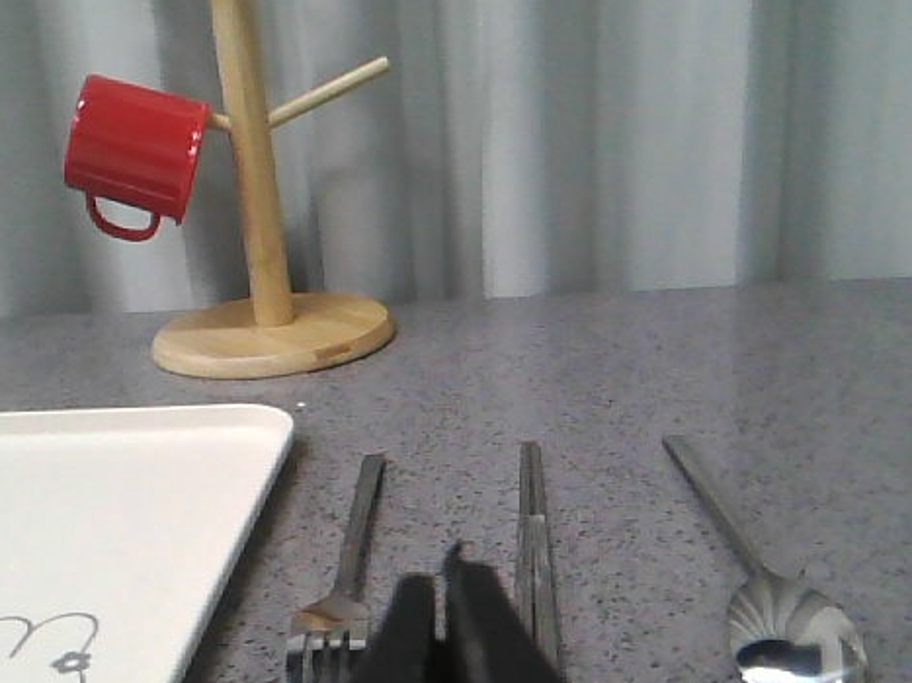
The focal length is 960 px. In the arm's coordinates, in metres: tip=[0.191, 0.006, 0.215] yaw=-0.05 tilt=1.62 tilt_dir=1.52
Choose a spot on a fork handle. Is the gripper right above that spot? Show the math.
Fork handle: pixel (372, 467)
Spot straight below the gripper: below the image
Gap right in the image ≈ -0.039 m
Gap up in the image ≈ 0.286 m
Image right, in the arm's axes = (cos(yaw), sin(yaw)) = (cos(-0.05), sin(-0.05)) = (0.999, -0.050)
Image up, in the arm's axes = (-sin(yaw), cos(yaw)) = (0.050, 0.999)
Move = gap right · image right + gap up · image up = -0.039 · (0.999, -0.050) + 0.286 · (0.050, 0.999) = (-0.025, 0.288) m
Target = tip + move = (0.191, 0.006) + (-0.025, 0.288) = (0.166, 0.294) m
Length of the move = √((-0.025)² + 0.288²) = 0.289 m
Lined up (within 0.02 m)? 0.289 ≥ 0.02, so no
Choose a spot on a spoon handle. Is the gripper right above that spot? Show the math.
Spoon handle: pixel (680, 447)
Spot straight below the gripper: below the image
Gap right in the image ≈ 0.095 m
Gap up in the image ≈ 0.289 m
Image right, in the arm's axes = (cos(yaw), sin(yaw)) = (cos(-0.05), sin(-0.05)) = (0.999, -0.050)
Image up, in the arm's axes = (-sin(yaw), cos(yaw)) = (0.050, 0.999)
Move = gap right · image right + gap up · image up = 0.095 · (0.999, -0.050) + 0.289 · (0.050, 0.999) = (0.109, 0.284) m
Target = tip + move = (0.191, 0.006) + (0.109, 0.284) = (0.300, 0.290) m
Length of the move = √(0.109² + 0.284²) = 0.304 m
Lined up (within 0.02 m)? 0.304 ≥ 0.02, so no
